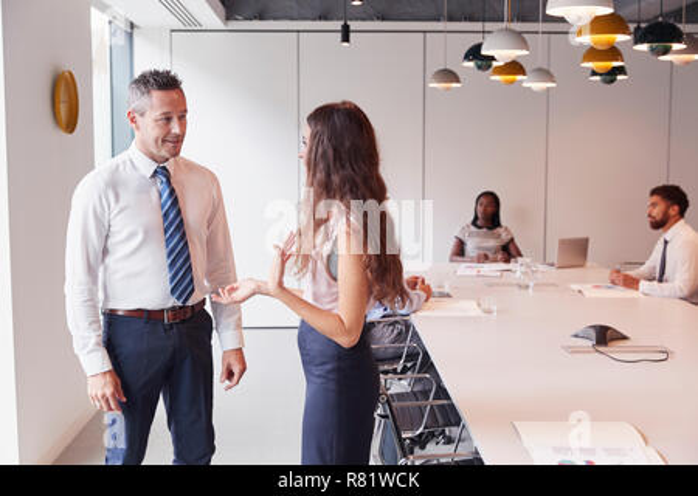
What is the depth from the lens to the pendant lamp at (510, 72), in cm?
506.6
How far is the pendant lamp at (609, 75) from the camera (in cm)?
523.0
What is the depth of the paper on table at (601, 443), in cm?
196.0
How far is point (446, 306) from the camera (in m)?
4.00
